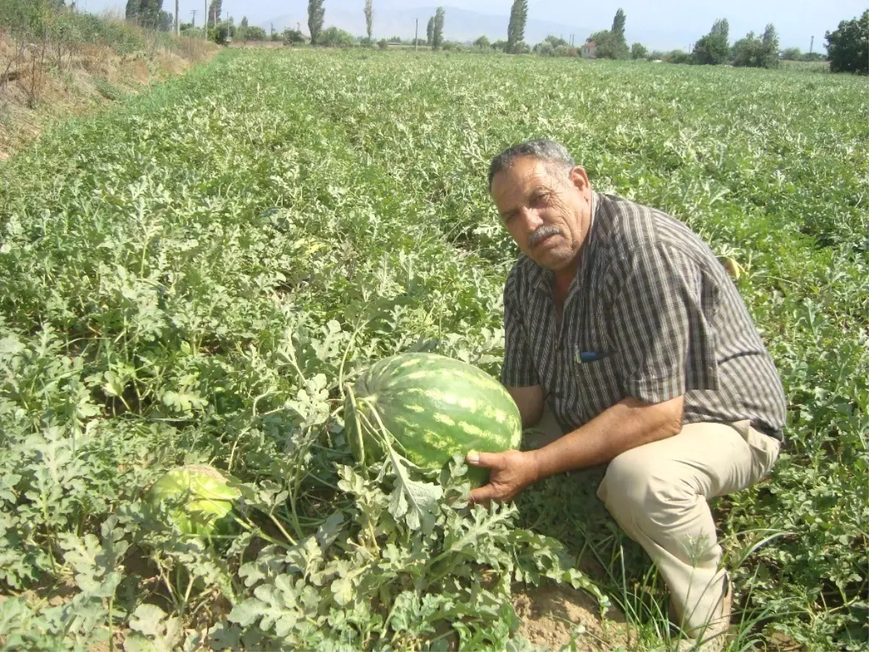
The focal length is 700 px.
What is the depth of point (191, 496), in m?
2.832
